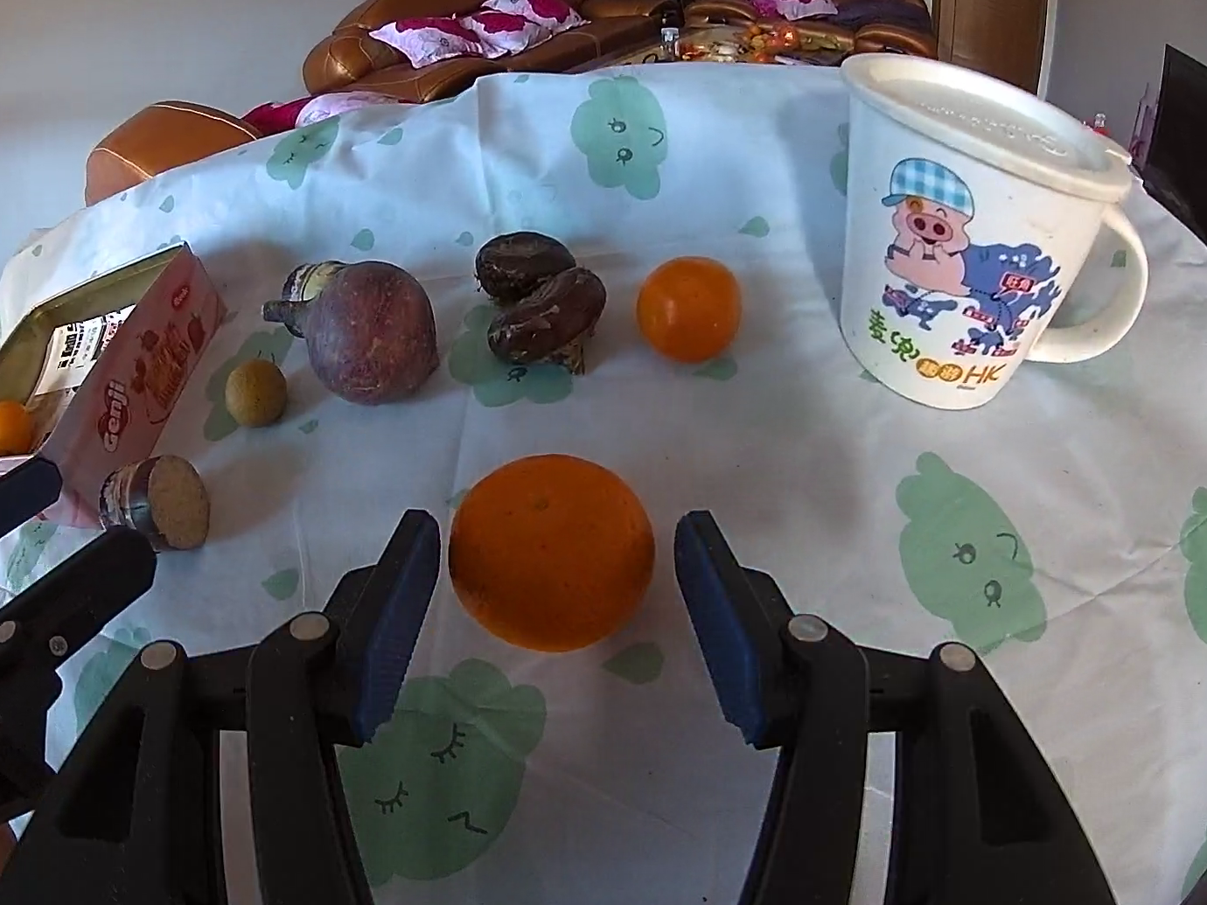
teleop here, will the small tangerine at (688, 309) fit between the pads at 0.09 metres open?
Yep
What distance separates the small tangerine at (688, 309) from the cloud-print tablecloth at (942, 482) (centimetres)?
10 centimetres
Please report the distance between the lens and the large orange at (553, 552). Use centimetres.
11 centimetres
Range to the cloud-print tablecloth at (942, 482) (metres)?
0.13 metres
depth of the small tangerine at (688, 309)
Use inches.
7 inches
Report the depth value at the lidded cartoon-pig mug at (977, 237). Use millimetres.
101 millimetres
